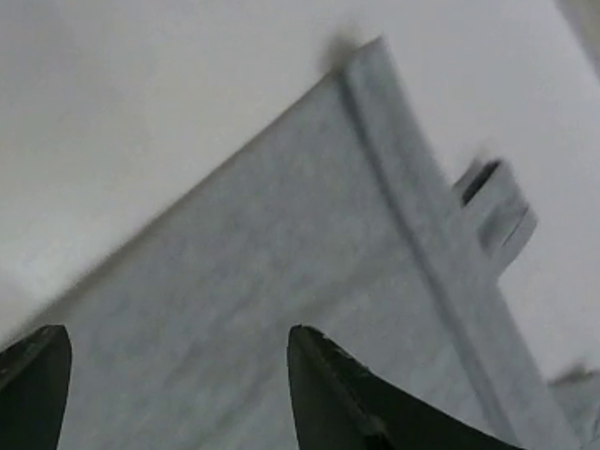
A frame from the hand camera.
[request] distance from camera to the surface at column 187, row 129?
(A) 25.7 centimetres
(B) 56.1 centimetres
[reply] (A) 25.7 centimetres
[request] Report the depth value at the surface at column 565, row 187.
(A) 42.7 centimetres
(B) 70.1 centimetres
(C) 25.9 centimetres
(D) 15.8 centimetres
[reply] (A) 42.7 centimetres
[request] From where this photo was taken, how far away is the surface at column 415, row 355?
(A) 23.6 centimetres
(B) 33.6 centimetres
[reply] (B) 33.6 centimetres
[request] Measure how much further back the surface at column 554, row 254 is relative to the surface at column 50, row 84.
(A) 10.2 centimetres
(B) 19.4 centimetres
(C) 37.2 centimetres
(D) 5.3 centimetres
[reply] (B) 19.4 centimetres
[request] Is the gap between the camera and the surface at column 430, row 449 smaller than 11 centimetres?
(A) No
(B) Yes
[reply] (B) Yes
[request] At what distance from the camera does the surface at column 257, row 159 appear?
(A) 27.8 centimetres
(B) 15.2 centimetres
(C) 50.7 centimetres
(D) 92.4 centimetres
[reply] (A) 27.8 centimetres
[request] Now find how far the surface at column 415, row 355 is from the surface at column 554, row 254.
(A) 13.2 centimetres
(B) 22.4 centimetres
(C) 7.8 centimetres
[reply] (A) 13.2 centimetres
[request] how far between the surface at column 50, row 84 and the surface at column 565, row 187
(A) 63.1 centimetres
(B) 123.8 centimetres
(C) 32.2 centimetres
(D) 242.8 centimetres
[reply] (C) 32.2 centimetres
